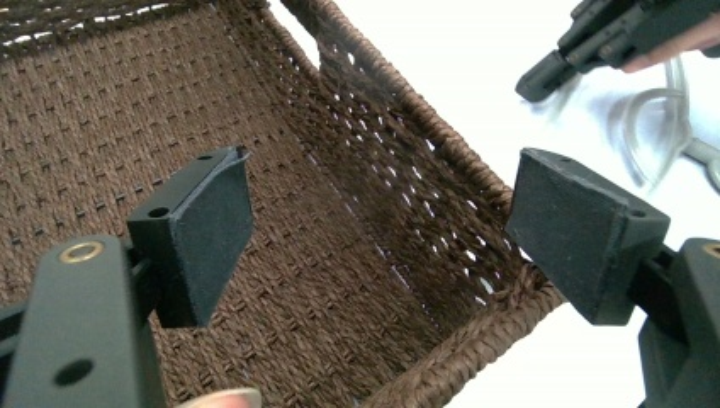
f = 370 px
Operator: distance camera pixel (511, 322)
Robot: 9.5 cm
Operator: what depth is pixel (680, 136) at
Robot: 30.4 cm
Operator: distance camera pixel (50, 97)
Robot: 27.1 cm
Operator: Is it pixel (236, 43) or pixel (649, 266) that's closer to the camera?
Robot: Pixel (649, 266)
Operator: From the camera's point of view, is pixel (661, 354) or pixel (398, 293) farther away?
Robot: Pixel (398, 293)
